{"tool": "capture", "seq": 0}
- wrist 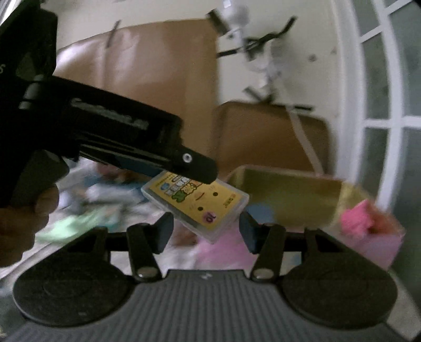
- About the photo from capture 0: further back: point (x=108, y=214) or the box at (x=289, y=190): the box at (x=289, y=190)
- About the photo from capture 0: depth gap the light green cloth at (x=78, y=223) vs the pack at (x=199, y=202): 14 centimetres
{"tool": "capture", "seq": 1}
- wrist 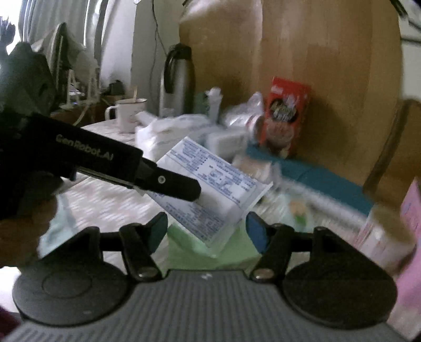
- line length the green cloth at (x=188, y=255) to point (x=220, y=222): 6 centimetres
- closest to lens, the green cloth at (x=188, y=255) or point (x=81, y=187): the green cloth at (x=188, y=255)
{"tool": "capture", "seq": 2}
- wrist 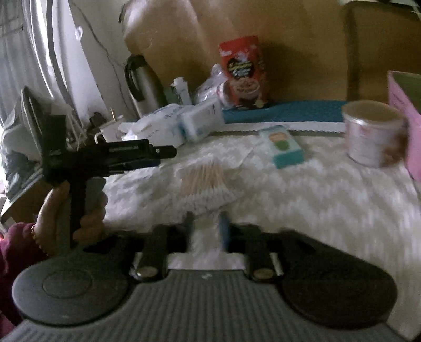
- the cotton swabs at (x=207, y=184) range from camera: 24 centimetres
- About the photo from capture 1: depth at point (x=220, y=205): 15 centimetres
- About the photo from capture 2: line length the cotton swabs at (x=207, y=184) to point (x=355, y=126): 19 centimetres
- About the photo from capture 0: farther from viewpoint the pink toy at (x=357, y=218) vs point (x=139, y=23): point (x=139, y=23)
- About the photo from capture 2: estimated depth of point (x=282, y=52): 42 centimetres
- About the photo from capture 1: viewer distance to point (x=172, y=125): 33 centimetres
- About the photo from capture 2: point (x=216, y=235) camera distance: 17 centimetres
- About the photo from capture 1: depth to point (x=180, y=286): 5 centimetres
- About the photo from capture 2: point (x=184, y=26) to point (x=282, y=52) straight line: 33 centimetres
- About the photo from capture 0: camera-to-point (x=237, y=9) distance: 38 centimetres
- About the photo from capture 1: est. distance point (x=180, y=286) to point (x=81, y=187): 27 centimetres
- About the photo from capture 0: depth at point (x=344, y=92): 47 centimetres
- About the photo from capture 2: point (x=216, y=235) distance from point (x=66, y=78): 118 centimetres
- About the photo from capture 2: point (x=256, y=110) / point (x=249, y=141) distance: 17 centimetres
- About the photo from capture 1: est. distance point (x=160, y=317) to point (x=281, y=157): 45 centimetres
